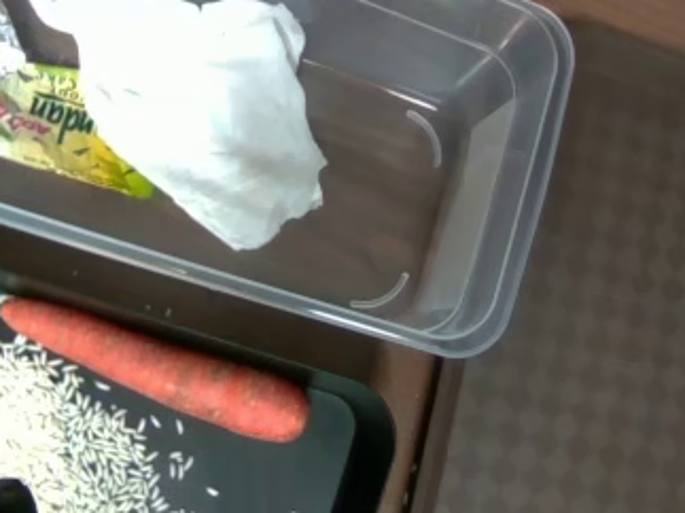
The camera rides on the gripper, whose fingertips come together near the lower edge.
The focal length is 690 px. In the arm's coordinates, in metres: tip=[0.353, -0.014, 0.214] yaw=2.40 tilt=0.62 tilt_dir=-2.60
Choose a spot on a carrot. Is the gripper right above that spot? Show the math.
Carrot: at (196, 382)
Spot straight below the gripper: (270, 409)
Error right in the image ≈ -0.030 m
Error up in the image ≈ 0.011 m
Image right, in the arm's axes = (cos(yaw), sin(yaw)) = (cos(2.40), sin(2.40)) = (-0.737, 0.675)
Image up, in the arm's axes = (-sin(yaw), cos(yaw)) = (-0.675, -0.737)
Move = error right * image right + error up * image up = -0.030 * (-0.737, 0.675) + 0.011 * (-0.675, -0.737) = (0.015, -0.028) m
Target = tip + move = (0.353, -0.014) + (0.015, -0.028) = (0.368, -0.042) m
Length of the move = sqrt(0.015^2 + (-0.028)^2) = 0.032 m
Lined up (within 0.02 m)? 0.032 >= 0.02, so no
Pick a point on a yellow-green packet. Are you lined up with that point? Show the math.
Yellow-green packet: at (34, 126)
Spot straight below the gripper: (270, 409)
Error right in the image ≈ -0.101 m
Error up in the image ≈ 0.118 m
Image right, in the arm's axes = (cos(yaw), sin(yaw)) = (cos(2.40), sin(2.40)) = (-0.737, 0.675)
Image up, in the arm's axes = (-sin(yaw), cos(yaw)) = (-0.675, -0.737)
Move = error right * image right + error up * image up = -0.101 * (-0.737, 0.675) + 0.118 * (-0.675, -0.737) = (-0.005, -0.155) m
Target = tip + move = (0.353, -0.014) + (-0.005, -0.155) = (0.348, -0.169) m
Length of the move = sqrt((-0.005)^2 + (-0.155)^2) = 0.155 m
Lined up (within 0.02 m)? 0.155 >= 0.02, so no
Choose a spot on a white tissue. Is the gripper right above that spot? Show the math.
White tissue: at (196, 100)
Spot straight below the gripper: (270, 409)
Error right in the image ≈ -0.035 m
Error up in the image ≈ 0.128 m
Image right, in the arm's axes = (cos(yaw), sin(yaw)) = (cos(2.40), sin(2.40)) = (-0.737, 0.675)
Image up, in the arm's axes = (-sin(yaw), cos(yaw)) = (-0.675, -0.737)
Move = error right * image right + error up * image up = -0.035 * (-0.737, 0.675) + 0.128 * (-0.675, -0.737) = (-0.061, -0.118) m
Target = tip + move = (0.353, -0.014) + (-0.061, -0.118) = (0.292, -0.132) m
Length of the move = sqrt((-0.061)^2 + (-0.118)^2) = 0.133 m
Lined up (within 0.02 m)? 0.133 >= 0.02, so no
